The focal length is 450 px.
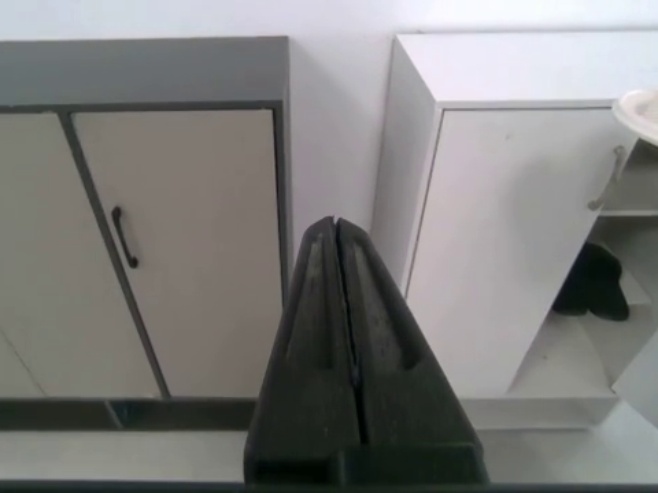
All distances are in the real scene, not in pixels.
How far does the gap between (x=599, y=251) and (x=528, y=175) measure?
37.2 centimetres

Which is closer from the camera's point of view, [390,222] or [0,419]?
[390,222]

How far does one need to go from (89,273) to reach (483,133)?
50.5cm

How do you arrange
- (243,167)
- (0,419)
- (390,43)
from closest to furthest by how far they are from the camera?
(243,167)
(390,43)
(0,419)

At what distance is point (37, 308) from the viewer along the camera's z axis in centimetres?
62.5

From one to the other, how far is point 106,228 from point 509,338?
600 millimetres

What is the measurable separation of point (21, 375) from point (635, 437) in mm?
1132

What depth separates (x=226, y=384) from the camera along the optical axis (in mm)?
763

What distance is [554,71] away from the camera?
532 mm

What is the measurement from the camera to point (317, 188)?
2.615 ft

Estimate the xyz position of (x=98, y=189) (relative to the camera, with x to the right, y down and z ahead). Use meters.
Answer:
(-0.260, -0.064, 0.500)

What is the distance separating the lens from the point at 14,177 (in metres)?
0.49

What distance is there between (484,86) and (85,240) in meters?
0.49

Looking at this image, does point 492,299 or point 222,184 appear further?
point 492,299

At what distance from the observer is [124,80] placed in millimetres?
491

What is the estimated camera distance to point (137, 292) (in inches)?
23.94

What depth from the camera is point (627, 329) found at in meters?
0.80

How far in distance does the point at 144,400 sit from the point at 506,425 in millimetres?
690

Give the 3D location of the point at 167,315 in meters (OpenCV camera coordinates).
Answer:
(-0.231, 0.099, 0.640)

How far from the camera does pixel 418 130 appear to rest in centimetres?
52.5

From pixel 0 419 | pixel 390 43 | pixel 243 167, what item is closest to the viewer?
pixel 243 167

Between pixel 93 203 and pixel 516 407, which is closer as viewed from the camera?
pixel 93 203

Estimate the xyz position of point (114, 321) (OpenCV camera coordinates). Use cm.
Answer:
(-31.2, 10.8, 64.4)
